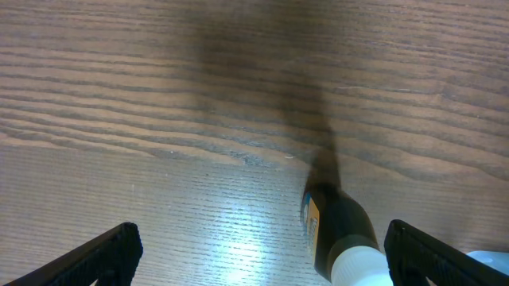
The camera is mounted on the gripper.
Relative to the gripper's fingertips, the white cap is positioned 4.4 centimeters to the right, 1.9 centimeters down and 0.2 centimeters forward.
